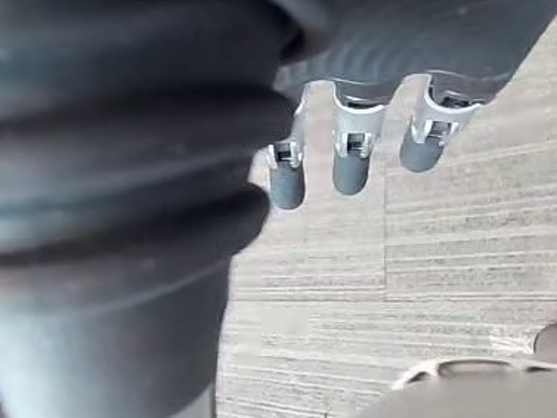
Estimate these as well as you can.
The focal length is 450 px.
Taking depth into account, what's the distance between the spot at pixel (407, 182) and the spot at pixel (219, 99)? In cm, please. Return JSON.
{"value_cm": 65.8}
From where this photo was taken, how far away is the spot at pixel (384, 245)? In cm, please. Return JSON.
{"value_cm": 67.7}
Quick one: depth of the spot at pixel (352, 216)? In cm, please. Return JSON.
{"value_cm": 70.4}
Range to the spot at pixel (455, 0)? In cm, please. Return JSON.
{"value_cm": 8.4}
Would the spot at pixel (219, 99) be more than 10 cm from the camera in this shot? Return JSON.
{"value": false}
From the camera, how far is the spot at pixel (540, 228)? In cm, please. Return JSON.
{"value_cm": 59.3}
